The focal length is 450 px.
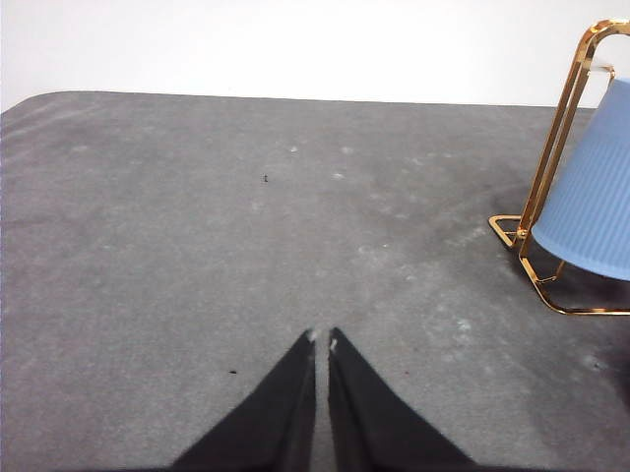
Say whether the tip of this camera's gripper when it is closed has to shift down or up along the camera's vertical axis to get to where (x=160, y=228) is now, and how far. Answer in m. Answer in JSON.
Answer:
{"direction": "up", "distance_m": 0.036}

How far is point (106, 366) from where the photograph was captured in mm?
260

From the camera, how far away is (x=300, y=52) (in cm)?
66.7

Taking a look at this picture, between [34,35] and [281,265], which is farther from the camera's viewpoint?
[34,35]

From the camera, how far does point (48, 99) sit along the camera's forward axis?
2.118 feet

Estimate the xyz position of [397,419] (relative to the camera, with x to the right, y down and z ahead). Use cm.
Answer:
(1.3, 3.2, 7.8)

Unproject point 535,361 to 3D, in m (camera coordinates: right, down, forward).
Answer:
(0.132, 0.077, 0.279)

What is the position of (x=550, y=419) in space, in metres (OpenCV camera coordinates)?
(0.124, 0.100, 0.244)

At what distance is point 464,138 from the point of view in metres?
0.595

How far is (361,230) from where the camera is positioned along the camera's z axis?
39.4cm

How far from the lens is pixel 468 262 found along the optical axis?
362mm

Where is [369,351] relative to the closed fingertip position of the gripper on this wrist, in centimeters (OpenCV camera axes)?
(2.8, 4.2, 15.5)

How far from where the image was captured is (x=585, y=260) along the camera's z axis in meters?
0.281

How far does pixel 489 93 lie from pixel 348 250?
486mm

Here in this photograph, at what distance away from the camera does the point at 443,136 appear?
598 millimetres

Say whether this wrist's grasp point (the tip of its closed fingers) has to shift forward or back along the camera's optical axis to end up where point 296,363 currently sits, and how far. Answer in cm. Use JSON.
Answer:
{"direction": "back", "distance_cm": 2.3}

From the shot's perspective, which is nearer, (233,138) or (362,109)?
(233,138)

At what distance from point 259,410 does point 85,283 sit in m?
0.284

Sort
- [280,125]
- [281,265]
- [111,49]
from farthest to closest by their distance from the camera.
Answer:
[111,49] → [280,125] → [281,265]

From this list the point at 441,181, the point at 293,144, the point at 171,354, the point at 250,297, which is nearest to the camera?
the point at 171,354

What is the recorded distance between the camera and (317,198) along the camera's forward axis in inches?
17.27

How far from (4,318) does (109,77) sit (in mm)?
498

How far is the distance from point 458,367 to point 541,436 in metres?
0.055

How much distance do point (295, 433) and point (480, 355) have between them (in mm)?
224

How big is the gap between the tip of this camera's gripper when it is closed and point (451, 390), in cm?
16.3

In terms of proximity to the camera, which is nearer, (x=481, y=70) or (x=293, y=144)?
(x=293, y=144)

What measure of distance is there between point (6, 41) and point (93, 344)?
0.592 meters
